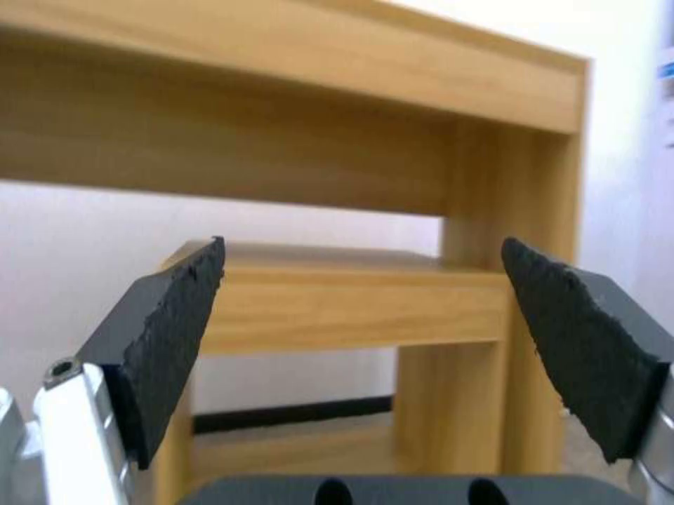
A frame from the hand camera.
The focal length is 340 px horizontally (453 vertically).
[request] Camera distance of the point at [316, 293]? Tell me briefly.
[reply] I'd estimate 18.2 inches.
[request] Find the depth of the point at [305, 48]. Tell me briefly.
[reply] Depth: 16.2 inches.
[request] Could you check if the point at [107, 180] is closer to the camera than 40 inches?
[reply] yep
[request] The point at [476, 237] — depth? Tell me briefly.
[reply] That's 28.4 inches.
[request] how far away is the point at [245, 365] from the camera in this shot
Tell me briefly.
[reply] Maybe 41.9 inches.
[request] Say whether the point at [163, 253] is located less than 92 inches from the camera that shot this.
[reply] yep
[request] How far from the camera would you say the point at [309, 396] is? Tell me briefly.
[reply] It's 44.9 inches away.
